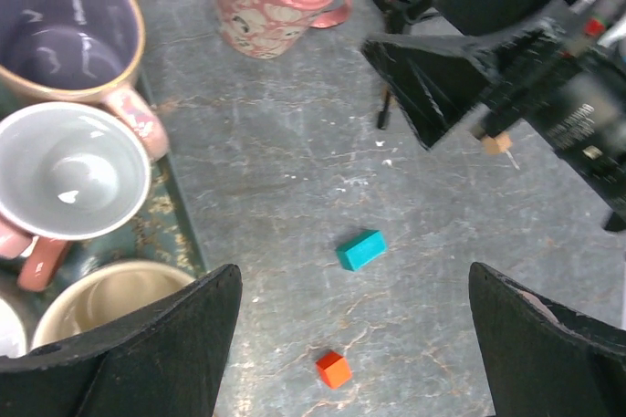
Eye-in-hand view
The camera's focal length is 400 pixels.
1. If the image is turned a quarter turn counterclockwise, does the teal block seen at [364, 248] end up higher or lower than the mug seen at [60, 47]?
Higher.
2. If this image were rotated 180 degrees, on which side of the mug seen at [60, 47] would the orange block seen at [334, 371] be, right or left?
Left.
3. Which of the mug seen at [60, 47] or the orange block seen at [334, 371] would a wiper moving upward from the image's bottom border reach sooner?
The orange block.
